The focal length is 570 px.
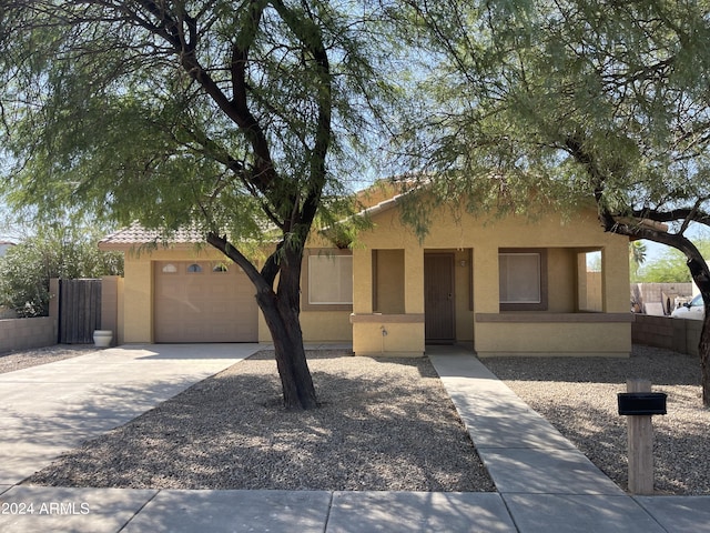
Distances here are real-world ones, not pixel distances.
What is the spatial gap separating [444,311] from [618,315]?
172 inches

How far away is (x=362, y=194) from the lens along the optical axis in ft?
37.8

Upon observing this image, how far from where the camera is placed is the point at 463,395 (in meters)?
9.00

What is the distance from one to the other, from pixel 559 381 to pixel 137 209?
25.4 feet

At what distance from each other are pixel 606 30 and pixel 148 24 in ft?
17.6

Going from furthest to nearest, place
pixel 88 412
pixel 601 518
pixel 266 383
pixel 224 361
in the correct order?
pixel 224 361 → pixel 266 383 → pixel 88 412 → pixel 601 518

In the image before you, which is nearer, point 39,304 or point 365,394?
point 365,394

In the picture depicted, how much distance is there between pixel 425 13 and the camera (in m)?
7.61

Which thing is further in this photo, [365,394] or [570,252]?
[570,252]

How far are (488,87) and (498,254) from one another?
22.4 feet

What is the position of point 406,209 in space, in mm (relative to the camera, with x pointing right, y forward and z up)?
(733, 8156, 811)

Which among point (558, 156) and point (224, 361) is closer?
point (558, 156)

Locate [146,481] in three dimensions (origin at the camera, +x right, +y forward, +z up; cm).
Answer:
(-194, 535, -200)

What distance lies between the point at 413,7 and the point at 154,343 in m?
12.0

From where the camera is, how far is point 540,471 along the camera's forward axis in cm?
555

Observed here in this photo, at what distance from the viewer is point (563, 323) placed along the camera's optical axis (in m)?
13.0

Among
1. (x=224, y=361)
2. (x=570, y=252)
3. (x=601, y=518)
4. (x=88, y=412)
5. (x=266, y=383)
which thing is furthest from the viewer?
(x=570, y=252)

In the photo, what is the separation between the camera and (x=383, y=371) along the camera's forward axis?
11.4 metres

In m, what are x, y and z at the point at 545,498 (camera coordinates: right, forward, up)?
(1.62, 4.89, -1.97)

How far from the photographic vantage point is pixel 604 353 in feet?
42.4

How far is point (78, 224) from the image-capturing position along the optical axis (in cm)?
749

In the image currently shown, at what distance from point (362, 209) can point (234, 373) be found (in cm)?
442

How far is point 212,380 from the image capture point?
1054cm
